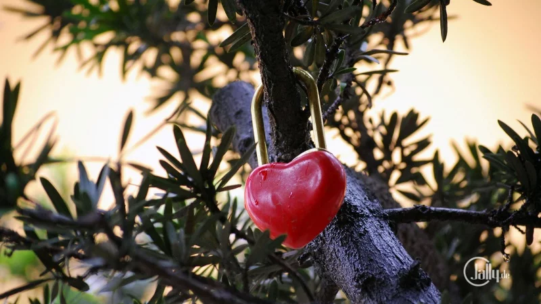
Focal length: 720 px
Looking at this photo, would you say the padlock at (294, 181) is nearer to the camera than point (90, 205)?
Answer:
No.
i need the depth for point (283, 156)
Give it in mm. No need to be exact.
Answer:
Approx. 306 mm.
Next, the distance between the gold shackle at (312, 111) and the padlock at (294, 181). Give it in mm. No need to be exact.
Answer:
Approx. 36 mm.
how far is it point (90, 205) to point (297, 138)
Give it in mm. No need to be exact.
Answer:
Approx. 98 mm.
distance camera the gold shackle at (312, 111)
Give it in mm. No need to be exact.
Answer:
Approx. 294 mm.
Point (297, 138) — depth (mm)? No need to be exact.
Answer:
Approx. 300 mm.
